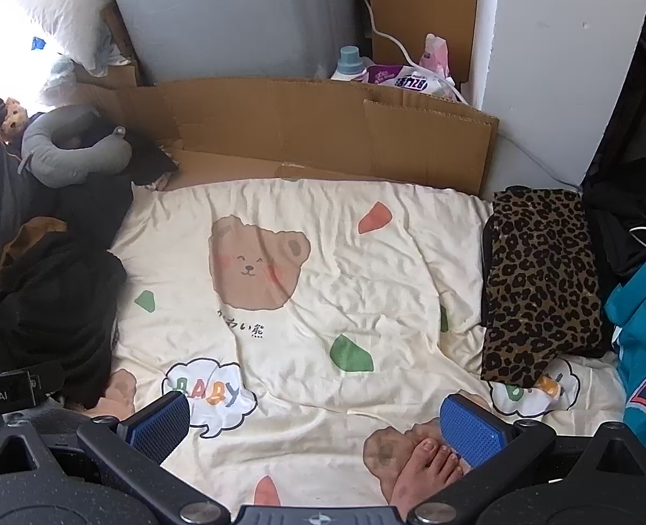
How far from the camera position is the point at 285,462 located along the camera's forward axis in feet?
1.714

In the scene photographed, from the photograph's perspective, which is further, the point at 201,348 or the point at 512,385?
the point at 201,348

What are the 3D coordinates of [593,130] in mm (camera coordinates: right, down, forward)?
(470, -245, 562)

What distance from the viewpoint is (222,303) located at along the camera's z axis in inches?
27.09

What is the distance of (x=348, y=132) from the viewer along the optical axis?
2.509 feet

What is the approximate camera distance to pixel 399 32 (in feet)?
2.761

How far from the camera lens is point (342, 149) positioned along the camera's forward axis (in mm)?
812

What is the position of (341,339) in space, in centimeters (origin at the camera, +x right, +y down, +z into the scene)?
(2.9, 12.0, 61.8)

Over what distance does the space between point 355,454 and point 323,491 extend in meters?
0.070

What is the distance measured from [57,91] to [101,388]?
28.36 inches

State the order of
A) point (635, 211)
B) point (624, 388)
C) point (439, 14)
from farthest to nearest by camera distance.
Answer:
point (439, 14)
point (635, 211)
point (624, 388)

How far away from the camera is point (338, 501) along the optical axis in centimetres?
48.2

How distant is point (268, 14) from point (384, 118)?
0.999 feet

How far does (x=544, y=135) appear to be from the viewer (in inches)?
24.07

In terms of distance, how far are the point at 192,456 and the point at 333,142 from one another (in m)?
0.640

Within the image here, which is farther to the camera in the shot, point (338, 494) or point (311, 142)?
point (311, 142)

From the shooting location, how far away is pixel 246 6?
649 millimetres

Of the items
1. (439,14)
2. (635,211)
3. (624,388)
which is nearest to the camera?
(624,388)

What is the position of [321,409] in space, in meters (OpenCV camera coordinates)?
(-0.001, 0.211, 0.555)

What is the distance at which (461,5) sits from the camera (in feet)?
2.407

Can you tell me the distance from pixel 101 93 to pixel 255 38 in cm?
43.3

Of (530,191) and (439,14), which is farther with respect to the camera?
(439,14)

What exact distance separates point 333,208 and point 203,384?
0.412 m
